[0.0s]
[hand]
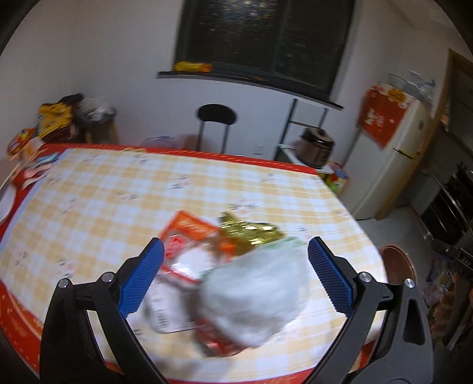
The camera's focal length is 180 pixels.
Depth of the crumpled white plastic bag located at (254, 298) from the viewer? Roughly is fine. Around 0.17 m
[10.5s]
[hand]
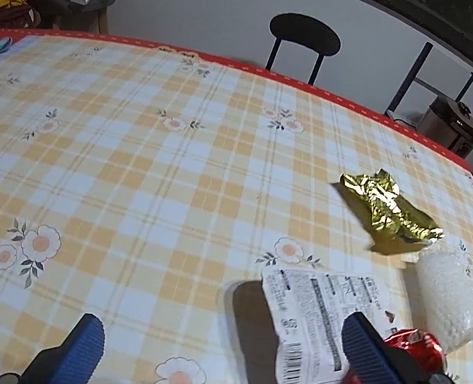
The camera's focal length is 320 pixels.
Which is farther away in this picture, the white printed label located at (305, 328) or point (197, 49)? Point (197, 49)
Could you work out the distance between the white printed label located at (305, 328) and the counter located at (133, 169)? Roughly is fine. Around 0.24 m
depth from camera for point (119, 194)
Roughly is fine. Around 0.31 m
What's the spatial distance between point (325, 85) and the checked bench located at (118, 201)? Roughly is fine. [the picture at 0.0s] Around 1.84 m
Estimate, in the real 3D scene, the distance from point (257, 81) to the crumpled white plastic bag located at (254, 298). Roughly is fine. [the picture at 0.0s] Around 1.37 m
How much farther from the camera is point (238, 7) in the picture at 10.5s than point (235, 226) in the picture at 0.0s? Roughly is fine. 0.78 m
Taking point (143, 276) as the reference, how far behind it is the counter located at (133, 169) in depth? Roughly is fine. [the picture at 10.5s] Around 0.08 m
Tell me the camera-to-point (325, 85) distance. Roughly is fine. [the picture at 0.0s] Around 1.39 m
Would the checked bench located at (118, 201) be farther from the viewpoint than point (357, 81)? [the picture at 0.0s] No
